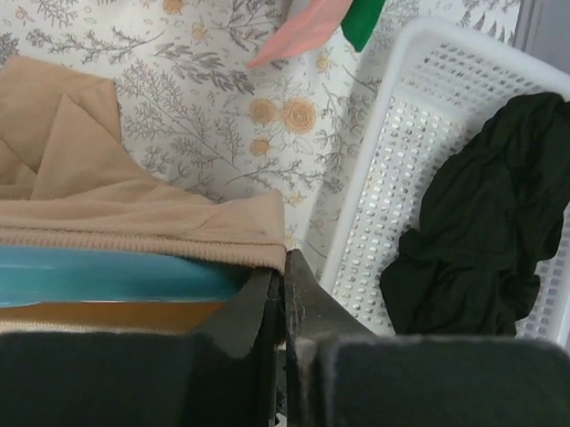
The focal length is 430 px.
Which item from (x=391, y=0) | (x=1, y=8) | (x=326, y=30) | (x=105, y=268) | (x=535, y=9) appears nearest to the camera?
(x=105, y=268)

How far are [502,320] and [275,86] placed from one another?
1.112 ft

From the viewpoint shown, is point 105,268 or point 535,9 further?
point 535,9

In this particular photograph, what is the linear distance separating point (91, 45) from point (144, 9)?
66 millimetres

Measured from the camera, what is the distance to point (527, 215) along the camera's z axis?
1.407ft

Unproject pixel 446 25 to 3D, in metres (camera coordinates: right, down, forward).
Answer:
(0.152, -0.176, 0.398)

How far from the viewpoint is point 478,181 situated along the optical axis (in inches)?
17.26

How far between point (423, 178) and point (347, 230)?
0.588ft

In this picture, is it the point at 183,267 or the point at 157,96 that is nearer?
the point at 183,267

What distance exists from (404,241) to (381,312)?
0.287 feet

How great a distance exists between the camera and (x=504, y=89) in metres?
0.45

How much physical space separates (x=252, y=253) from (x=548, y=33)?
0.61 metres

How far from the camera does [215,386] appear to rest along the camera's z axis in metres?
0.04

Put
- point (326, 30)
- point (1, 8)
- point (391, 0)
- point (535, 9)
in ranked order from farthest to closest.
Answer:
point (535, 9) → point (391, 0) → point (1, 8) → point (326, 30)

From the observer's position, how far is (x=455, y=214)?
44.8cm

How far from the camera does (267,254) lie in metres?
0.13

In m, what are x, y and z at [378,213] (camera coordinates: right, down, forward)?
(0.107, 0.000, 0.496)

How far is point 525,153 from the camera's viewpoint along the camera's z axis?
436mm

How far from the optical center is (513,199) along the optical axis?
434 millimetres

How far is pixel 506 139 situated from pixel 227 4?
328 millimetres

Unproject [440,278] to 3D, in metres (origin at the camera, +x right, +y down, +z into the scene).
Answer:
(0.166, 0.070, 0.465)

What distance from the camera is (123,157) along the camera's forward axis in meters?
0.43
